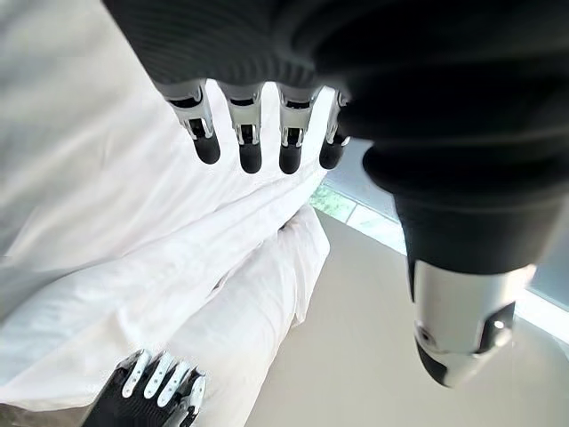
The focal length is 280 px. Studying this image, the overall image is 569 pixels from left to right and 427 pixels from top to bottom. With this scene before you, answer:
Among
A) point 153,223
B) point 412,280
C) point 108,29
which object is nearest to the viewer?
point 412,280

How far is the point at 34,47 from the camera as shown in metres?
0.182

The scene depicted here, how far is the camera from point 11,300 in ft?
0.919

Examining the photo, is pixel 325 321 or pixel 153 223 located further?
pixel 325 321

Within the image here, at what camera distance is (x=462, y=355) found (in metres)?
0.079

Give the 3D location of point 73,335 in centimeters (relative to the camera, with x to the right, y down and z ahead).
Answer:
(-22.3, 11.0, 28.6)

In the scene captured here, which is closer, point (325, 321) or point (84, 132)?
point (84, 132)

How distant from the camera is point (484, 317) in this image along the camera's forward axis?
0.067 m

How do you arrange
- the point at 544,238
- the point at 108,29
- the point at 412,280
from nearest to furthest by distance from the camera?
the point at 544,238 < the point at 412,280 < the point at 108,29

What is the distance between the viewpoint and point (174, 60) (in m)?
0.073

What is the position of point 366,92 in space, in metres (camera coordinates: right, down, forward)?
(0.015, -0.027, 0.056)

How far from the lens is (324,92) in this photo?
0.596 metres

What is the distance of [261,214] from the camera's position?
1.982ft

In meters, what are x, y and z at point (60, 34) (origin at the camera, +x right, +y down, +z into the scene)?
(-0.152, -0.129, 0.182)

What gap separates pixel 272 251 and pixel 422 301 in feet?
2.619

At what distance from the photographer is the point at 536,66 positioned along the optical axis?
0.040m

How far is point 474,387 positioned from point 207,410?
91.7 centimetres

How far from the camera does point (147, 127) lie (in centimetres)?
24.5

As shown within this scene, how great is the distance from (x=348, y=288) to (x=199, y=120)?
108.8 centimetres

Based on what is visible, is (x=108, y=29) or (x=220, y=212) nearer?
(x=108, y=29)

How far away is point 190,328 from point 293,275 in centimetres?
39.4

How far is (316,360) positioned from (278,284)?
0.306 meters

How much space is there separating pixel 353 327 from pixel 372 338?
76 millimetres
